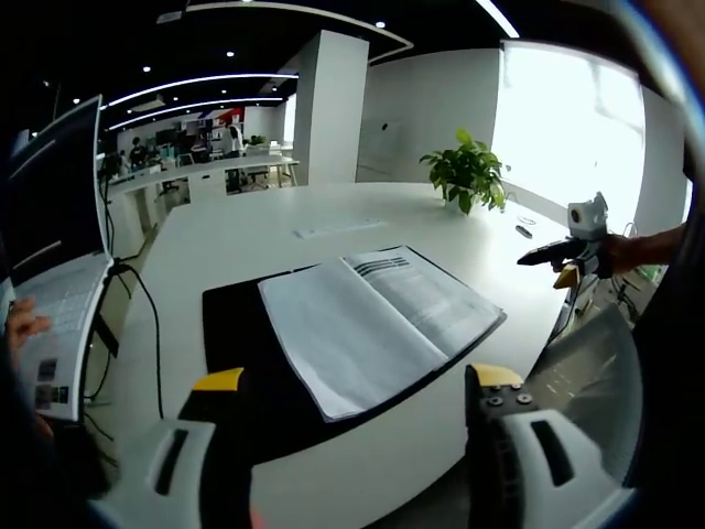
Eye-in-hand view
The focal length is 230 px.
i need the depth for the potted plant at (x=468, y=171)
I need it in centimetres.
roughly 81.0 centimetres
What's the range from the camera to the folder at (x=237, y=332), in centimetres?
roughly 30.2 centimetres
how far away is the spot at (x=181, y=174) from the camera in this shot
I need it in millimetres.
roughly 1743 millimetres
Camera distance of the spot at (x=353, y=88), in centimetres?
roughly 239.2 centimetres
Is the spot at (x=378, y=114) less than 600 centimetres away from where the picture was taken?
yes
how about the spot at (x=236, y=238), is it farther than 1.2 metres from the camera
no
